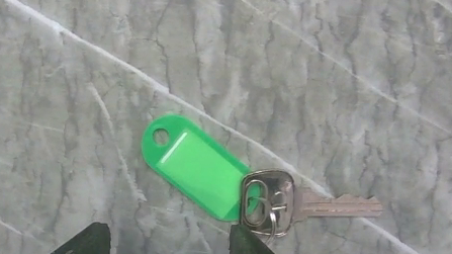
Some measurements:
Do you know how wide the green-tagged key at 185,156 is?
2.2 centimetres.

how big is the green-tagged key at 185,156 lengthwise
4.2 centimetres.

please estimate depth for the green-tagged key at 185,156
15.9 centimetres.

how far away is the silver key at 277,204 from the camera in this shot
16.2 centimetres.

